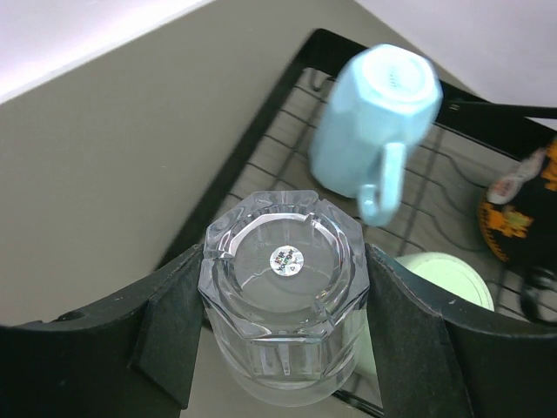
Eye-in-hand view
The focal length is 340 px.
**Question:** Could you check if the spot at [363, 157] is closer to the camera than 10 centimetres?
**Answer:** No.

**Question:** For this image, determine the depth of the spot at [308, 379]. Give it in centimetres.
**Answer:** 12.5 centimetres.

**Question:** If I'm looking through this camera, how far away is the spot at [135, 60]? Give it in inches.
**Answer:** 15.2 inches.

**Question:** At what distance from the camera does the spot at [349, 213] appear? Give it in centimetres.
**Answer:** 31.5 centimetres.

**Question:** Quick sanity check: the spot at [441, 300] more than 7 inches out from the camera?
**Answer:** No.

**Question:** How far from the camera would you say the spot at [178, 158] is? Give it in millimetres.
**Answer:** 339 millimetres.

